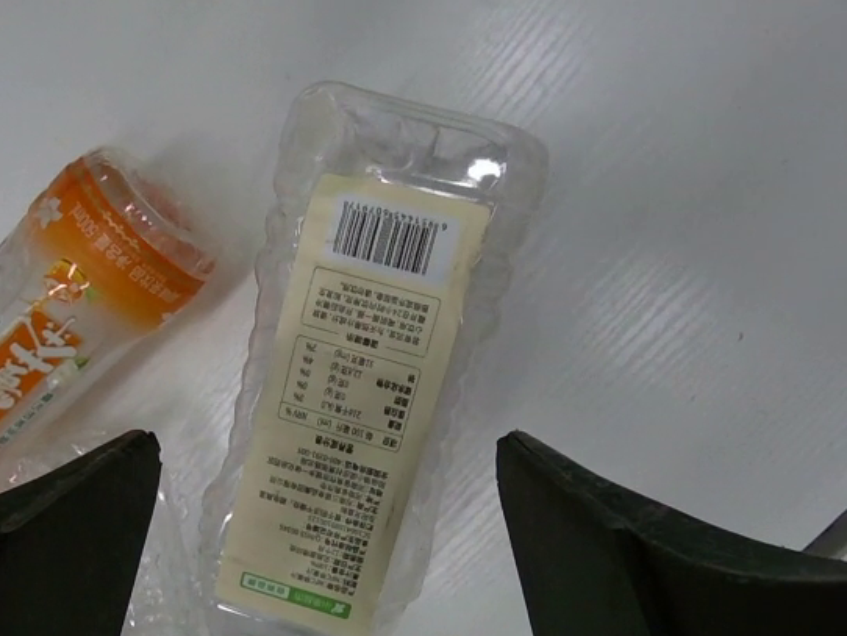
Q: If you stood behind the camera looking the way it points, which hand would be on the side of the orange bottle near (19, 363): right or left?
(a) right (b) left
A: (b) left
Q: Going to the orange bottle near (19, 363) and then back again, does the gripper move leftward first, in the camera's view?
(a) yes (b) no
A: (a) yes
